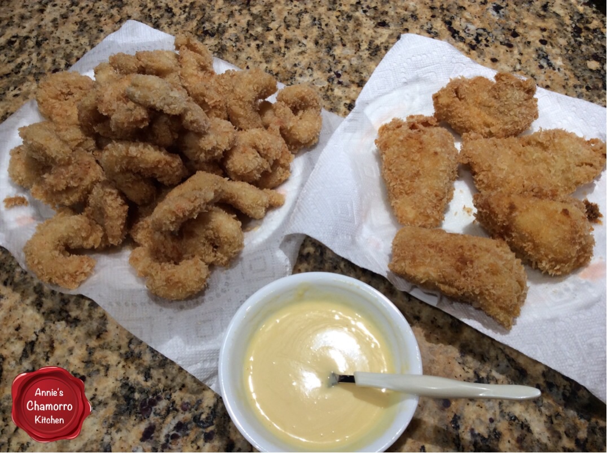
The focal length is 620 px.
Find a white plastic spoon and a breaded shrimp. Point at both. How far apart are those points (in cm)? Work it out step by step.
White plastic spoon: at (434, 386), depth ≈ 34.5 cm
Breaded shrimp: at (209, 196), depth ≈ 40.9 cm
Offset in the image plane ≈ 17.3 cm
Depth offset = 40.9 − 34.5 = 6.4 cm
Straight-line distance = √(offset in the image plane² + depth offset²) = √(17.3² + 6.4²) = 18.4 cm
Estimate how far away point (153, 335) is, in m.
0.411
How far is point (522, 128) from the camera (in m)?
0.485
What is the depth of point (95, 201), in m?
0.437
